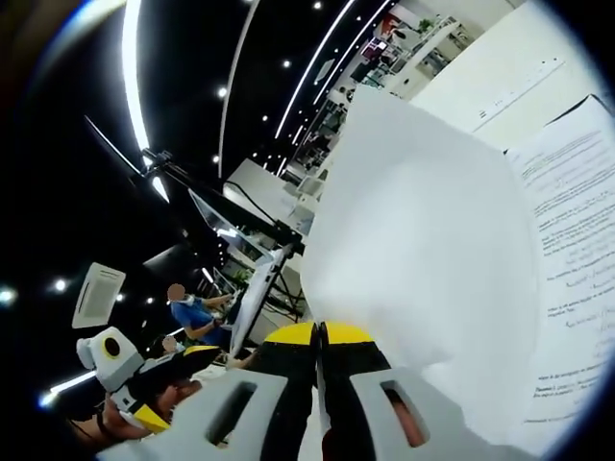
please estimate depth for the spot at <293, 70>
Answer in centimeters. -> about 351.8 cm
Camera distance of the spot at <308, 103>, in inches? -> about 190.0 in
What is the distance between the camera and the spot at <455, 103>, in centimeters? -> about 31.2 cm
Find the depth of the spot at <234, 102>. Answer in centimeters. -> about 296.7 cm
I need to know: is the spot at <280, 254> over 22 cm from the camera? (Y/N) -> Y
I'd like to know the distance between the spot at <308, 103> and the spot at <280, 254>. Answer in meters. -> about 5.763 m
